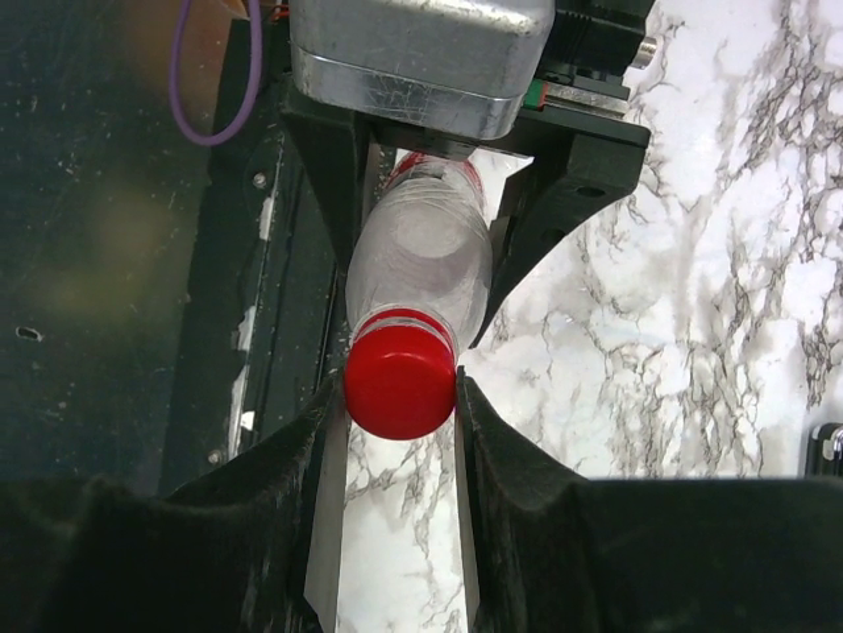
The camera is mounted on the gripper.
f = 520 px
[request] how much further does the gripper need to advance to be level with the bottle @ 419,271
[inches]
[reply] The bottle @ 419,271 is 1.7 in ahead.
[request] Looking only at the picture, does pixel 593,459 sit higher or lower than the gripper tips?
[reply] In the picture, pixel 593,459 appears lower than the gripper tips.
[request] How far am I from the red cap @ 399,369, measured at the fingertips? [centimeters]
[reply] approx 1.7 cm
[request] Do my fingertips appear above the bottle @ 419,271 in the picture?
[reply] No.
